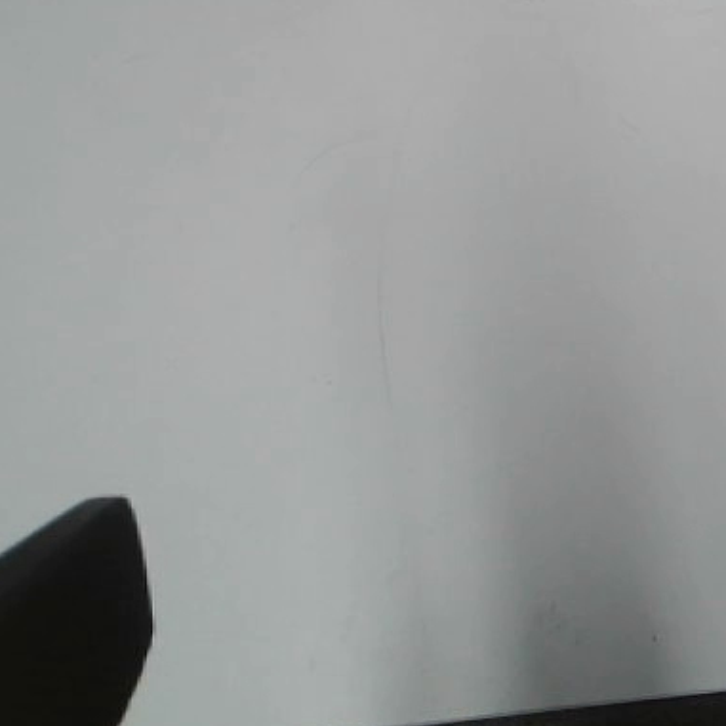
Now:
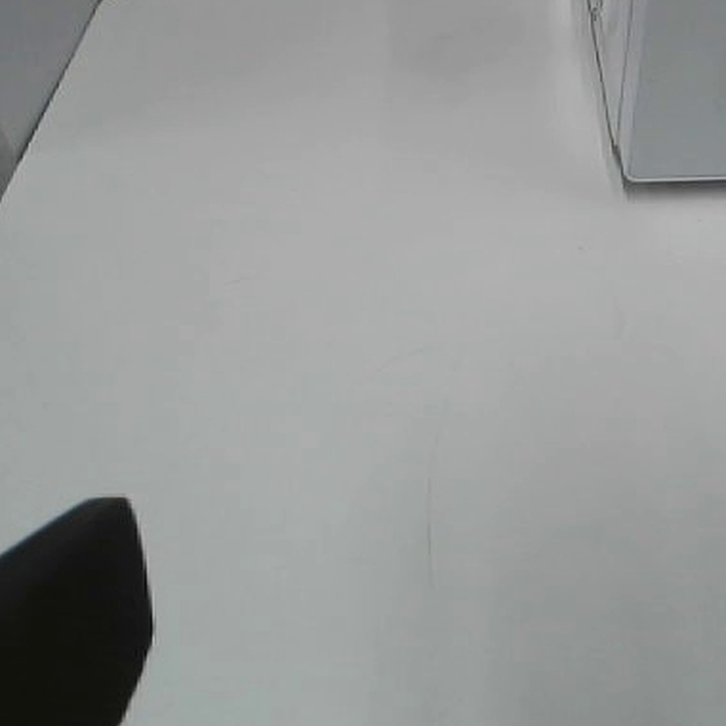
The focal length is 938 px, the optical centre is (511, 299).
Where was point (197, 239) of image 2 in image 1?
[75, 3]
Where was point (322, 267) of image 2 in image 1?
[229, 34]
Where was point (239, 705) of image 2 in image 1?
[209, 535]
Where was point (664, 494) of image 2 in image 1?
[625, 287]
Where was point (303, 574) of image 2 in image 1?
[257, 398]
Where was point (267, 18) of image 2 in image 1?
out of view
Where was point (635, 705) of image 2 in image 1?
[600, 506]
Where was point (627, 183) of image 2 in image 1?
out of view
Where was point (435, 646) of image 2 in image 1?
[400, 463]
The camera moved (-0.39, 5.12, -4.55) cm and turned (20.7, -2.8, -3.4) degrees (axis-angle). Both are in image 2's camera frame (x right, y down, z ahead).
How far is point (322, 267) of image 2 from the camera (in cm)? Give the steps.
Match in image 1: (229, 34)
Lens distortion: small
With the camera's turn undone = (229, 34) rotated by (-20.7, 2.8, 3.4) degrees = (294, 367)
Parallax in y = 367 - 267 = 100 px
Pixels from centre = 367 - 299 = 68 px
Depth = (focal length * move down - pixels from centre * move ahead) / parallax = (938 * 5.12 - 68 * (-4.55)) / 100 = (4802.56 - (-309.4)) / 100 = 5111.96 / 100 = 51.1 cm
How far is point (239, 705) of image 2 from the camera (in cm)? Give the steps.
Match in image 1: (209, 535)
Lens distortion: small
With the camera's turn undone = (209, 535) rotated by (-20.7, 2.8, 3.4) degrees = (185, 921)
Parallax in y = 921 - 705 = 216 px
Pixels from centre = 921 - 299 = 622 px
Depth = (focal length * move down - pixels from centre * move ahead) / parallax = (938 * 5.12 - 622 * (-4.55)) / 216 = (4802.56 - (-2830.1)) / 216 = 7632.66 / 216 = 35.3 cm
